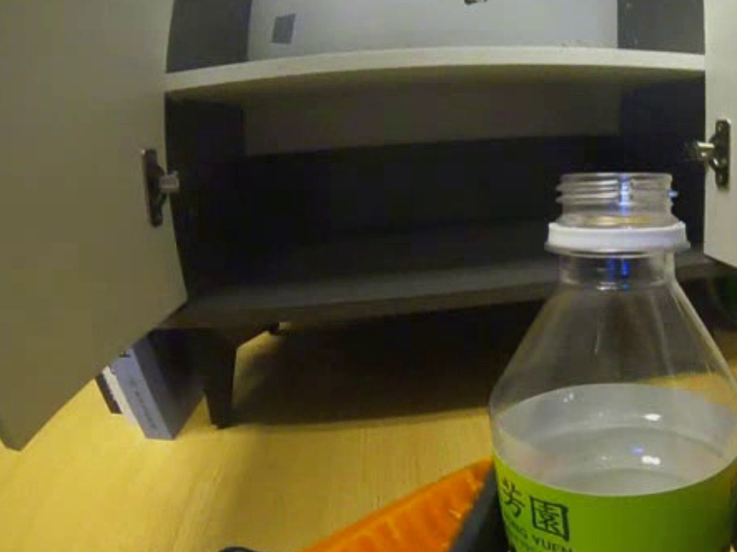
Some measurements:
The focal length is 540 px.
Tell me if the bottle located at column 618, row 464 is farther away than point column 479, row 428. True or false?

False

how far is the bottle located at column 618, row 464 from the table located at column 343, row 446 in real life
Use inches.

~14 inches

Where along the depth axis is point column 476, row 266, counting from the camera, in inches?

~19 inches

